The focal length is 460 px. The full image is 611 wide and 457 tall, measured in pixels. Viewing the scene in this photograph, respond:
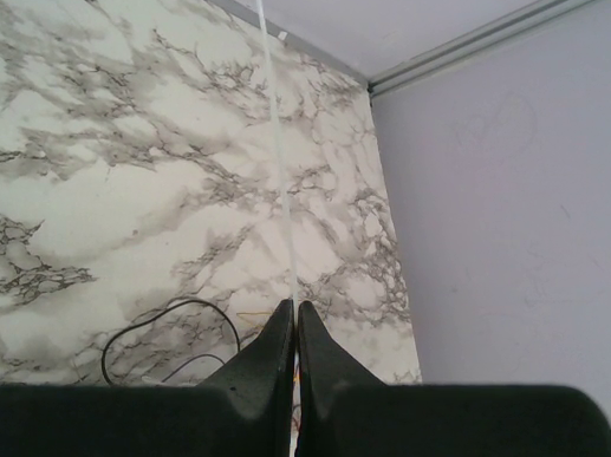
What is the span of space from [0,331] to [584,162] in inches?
30.60

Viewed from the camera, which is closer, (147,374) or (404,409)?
(404,409)

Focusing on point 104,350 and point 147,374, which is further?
point 147,374

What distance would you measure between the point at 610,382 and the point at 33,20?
84.6 cm

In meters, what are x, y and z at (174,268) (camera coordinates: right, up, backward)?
(-0.121, -0.037, -0.425)

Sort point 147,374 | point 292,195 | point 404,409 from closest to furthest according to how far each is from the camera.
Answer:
point 404,409 < point 147,374 < point 292,195

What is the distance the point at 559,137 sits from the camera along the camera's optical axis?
74.0cm

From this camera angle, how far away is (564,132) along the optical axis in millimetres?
736

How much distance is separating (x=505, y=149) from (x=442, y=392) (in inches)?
32.88

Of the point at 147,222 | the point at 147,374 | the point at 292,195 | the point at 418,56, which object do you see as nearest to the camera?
the point at 147,374

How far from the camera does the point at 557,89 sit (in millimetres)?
744

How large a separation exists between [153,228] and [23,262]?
116 mm

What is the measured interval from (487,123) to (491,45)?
5.21 inches

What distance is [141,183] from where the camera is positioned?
418 mm

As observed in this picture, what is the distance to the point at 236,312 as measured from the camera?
475 millimetres

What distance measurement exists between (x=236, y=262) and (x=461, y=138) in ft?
1.728

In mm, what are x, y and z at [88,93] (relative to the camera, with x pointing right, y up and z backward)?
(-185, 115, -396)

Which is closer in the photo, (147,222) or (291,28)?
(147,222)

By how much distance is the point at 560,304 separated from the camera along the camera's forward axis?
729mm

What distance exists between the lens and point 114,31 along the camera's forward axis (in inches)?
17.07

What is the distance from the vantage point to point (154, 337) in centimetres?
39.1

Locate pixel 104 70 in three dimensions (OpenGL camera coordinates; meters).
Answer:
(-0.179, 0.141, -0.415)

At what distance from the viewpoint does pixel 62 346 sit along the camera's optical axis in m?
0.329
